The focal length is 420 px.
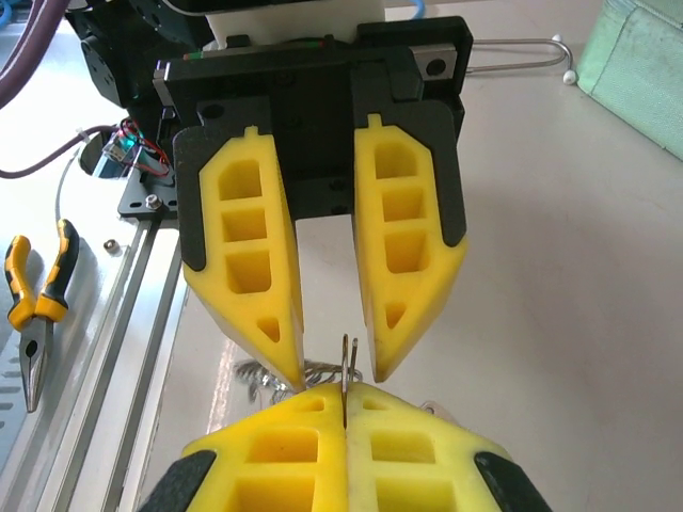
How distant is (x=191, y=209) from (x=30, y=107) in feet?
1.733

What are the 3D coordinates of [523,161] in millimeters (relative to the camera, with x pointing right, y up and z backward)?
(163, 84, -371)

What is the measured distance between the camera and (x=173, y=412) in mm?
267

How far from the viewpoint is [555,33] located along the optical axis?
1.588 feet

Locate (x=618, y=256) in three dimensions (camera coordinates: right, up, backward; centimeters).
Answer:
(20.6, 0.0, -30.7)

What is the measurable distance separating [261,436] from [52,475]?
0.862 ft

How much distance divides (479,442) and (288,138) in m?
0.104

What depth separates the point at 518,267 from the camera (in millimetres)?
309

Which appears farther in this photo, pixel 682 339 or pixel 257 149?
pixel 682 339

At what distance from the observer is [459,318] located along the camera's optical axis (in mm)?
290

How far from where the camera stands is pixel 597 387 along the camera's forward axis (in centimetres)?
25.5

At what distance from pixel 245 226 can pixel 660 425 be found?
269mm

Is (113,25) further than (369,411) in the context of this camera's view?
Yes

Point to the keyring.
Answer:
[348,357]

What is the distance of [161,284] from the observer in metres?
0.327

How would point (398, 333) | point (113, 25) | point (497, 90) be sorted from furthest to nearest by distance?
point (497, 90), point (113, 25), point (398, 333)

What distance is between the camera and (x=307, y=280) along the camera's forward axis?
31.7cm

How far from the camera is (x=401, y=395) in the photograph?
26.3cm
